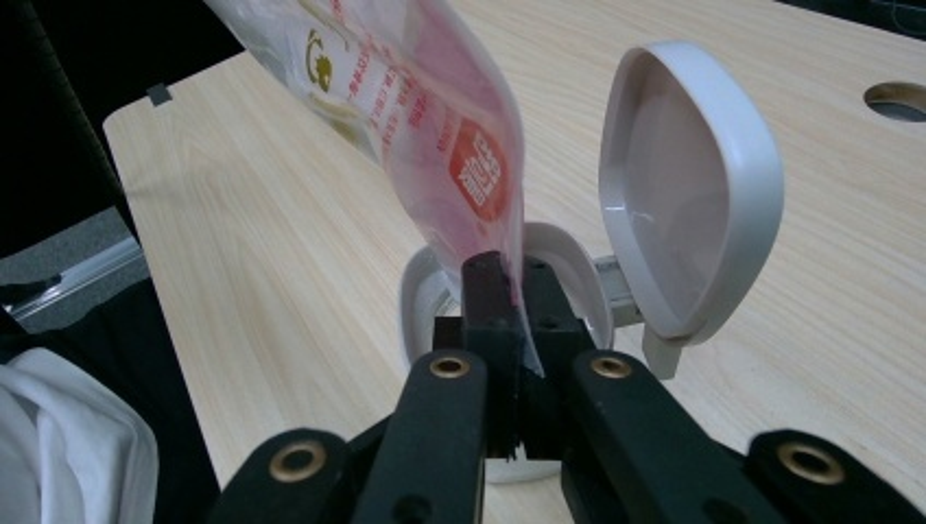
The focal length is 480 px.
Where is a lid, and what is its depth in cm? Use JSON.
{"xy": [689, 169], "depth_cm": 12.3}
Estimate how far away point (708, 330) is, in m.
0.123
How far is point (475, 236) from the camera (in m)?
0.130
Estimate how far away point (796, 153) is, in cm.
33.0
